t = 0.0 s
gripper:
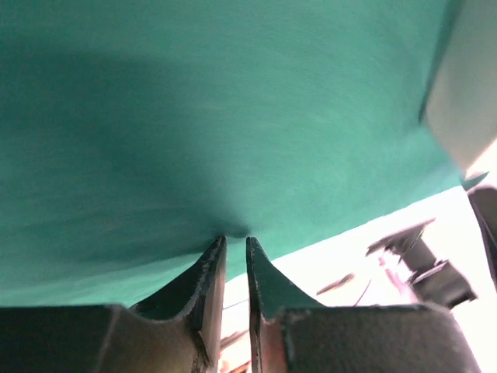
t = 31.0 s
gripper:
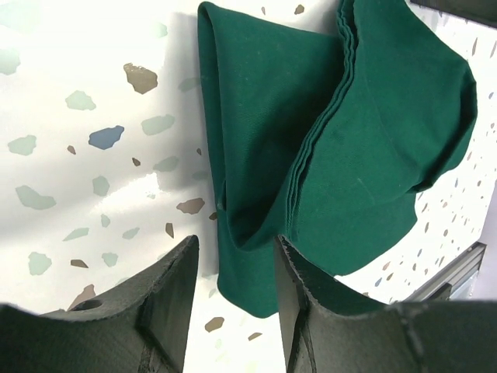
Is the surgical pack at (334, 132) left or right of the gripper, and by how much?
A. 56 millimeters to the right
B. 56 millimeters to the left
A. 56 millimeters to the right

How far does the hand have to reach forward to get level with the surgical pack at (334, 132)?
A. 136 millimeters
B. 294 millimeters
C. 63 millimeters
C. 63 millimeters

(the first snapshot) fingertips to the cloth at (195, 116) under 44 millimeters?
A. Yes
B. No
B. No

